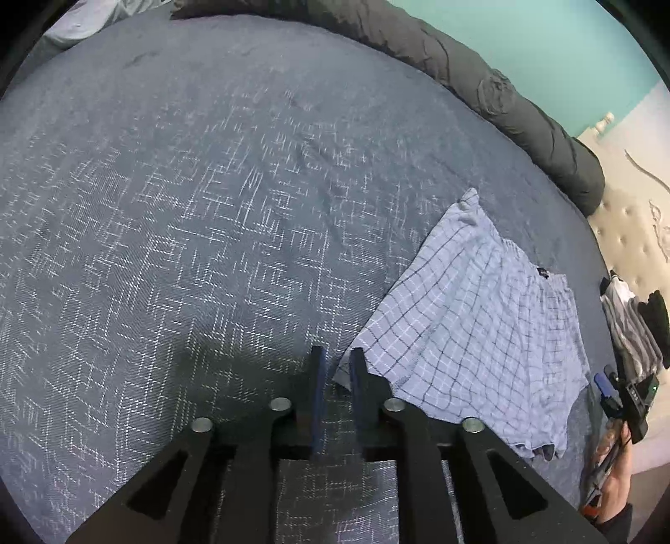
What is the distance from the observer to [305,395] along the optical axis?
0.082m

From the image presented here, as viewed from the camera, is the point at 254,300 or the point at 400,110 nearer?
the point at 254,300

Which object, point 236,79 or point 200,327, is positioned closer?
point 200,327

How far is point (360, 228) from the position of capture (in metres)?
0.188

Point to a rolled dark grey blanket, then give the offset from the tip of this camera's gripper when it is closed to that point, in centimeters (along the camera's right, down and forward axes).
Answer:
(502, 96), offset (53.7, -63.7, 40.5)

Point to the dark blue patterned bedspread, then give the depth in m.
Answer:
[209, 209], 0.144 m

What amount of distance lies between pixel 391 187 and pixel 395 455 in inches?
8.47

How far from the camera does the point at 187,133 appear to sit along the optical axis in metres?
0.158

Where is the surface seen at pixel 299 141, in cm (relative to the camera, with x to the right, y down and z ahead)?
(-3.2, -12.5, 20.0)

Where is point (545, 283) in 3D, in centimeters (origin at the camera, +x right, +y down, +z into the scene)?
(30.2, -0.1, 28.3)

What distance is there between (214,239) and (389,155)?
0.658ft

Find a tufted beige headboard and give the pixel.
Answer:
(628, 234)

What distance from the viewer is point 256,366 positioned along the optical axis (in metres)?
0.124

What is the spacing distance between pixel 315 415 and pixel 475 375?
0.164 m

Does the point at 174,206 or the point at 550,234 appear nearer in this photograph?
the point at 174,206

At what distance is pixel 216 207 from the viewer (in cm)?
14.7

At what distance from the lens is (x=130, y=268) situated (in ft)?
0.363

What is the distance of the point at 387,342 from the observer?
0.525 ft

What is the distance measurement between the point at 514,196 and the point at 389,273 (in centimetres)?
40.6

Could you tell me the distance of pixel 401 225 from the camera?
208mm
